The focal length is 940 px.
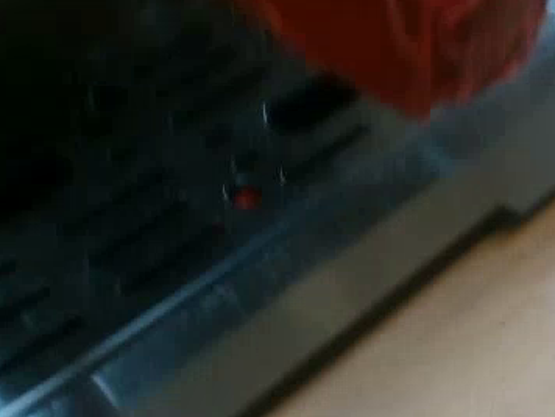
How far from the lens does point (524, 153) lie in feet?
1.040

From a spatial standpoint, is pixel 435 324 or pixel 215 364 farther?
pixel 435 324

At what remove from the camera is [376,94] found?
100 millimetres

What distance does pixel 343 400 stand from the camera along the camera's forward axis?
0.278m

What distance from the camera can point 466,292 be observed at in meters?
0.305

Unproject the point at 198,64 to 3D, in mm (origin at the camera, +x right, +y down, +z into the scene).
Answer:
(-26, -48, 322)

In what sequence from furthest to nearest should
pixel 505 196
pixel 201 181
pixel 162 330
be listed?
pixel 505 196 → pixel 201 181 → pixel 162 330

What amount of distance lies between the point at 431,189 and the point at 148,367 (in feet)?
0.353

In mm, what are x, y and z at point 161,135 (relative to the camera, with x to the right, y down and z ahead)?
(-35, -22, 294)

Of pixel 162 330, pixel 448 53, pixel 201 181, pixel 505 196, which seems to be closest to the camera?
pixel 448 53

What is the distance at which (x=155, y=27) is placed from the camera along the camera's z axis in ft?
1.120

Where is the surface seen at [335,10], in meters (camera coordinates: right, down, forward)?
(0.006, -0.020, 0.099)

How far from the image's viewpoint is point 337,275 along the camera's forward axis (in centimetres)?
27.4

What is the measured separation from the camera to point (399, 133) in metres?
0.289

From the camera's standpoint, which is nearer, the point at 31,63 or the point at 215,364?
the point at 215,364

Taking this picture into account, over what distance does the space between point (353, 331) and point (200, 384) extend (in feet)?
0.216

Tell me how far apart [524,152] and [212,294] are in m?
0.128

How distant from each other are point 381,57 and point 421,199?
19.7 cm

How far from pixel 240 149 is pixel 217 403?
7.8 cm

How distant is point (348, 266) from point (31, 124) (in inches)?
4.32

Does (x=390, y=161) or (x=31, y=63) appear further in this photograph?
(x=31, y=63)

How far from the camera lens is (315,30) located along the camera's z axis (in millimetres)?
103

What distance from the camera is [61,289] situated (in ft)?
0.811
